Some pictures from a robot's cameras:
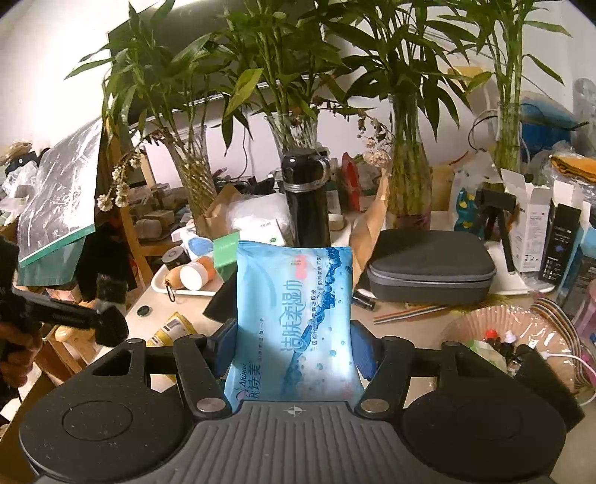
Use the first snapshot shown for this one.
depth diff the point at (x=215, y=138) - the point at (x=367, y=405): 41 in
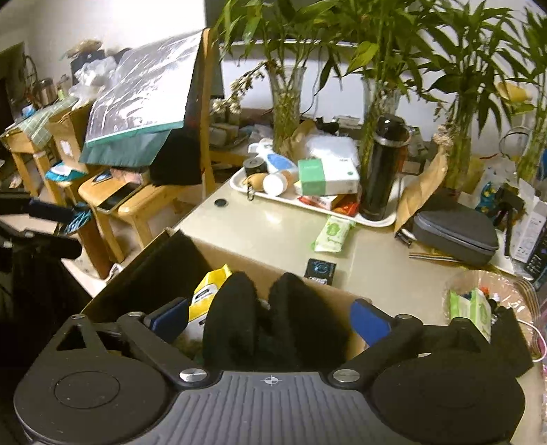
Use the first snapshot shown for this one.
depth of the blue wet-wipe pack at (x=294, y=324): 5 in
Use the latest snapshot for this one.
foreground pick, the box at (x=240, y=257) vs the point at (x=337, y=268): the box at (x=240, y=257)
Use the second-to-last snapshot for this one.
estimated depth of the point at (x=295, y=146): 19 in
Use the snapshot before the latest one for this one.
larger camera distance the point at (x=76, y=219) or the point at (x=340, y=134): the point at (x=340, y=134)
